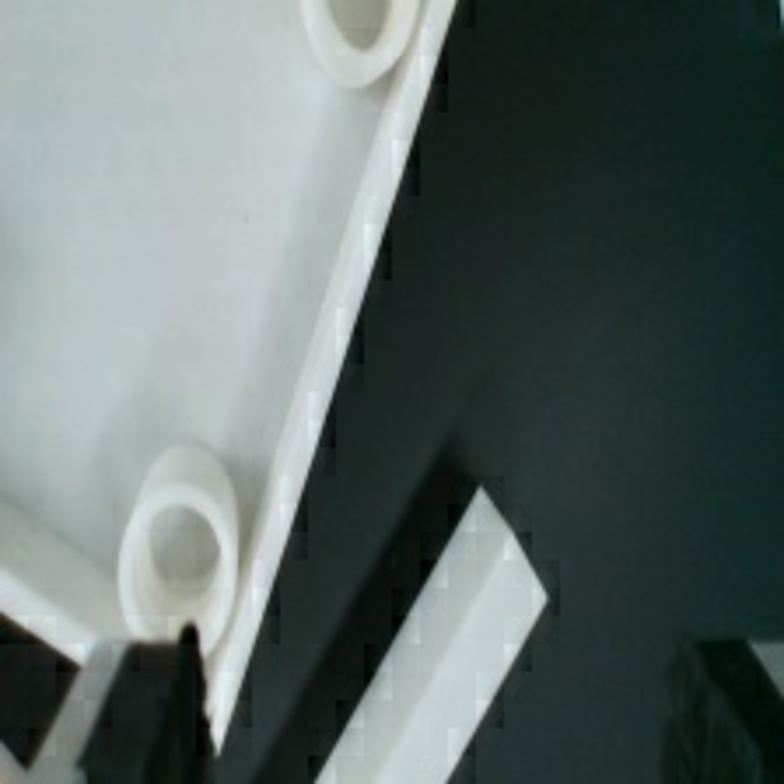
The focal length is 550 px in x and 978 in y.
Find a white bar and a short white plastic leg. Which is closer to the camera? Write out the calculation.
White bar: at (484, 600), depth ≈ 19.4 cm
Short white plastic leg: at (187, 505), depth ≈ 17.0 cm
Compare the depths: 17.0 < 19.4
Closer: short white plastic leg
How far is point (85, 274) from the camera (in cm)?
17.3
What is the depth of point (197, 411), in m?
0.185
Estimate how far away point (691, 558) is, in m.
0.241
